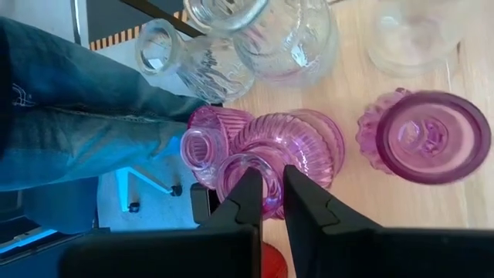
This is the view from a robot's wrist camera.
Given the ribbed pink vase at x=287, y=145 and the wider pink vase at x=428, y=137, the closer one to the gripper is the ribbed pink vase.
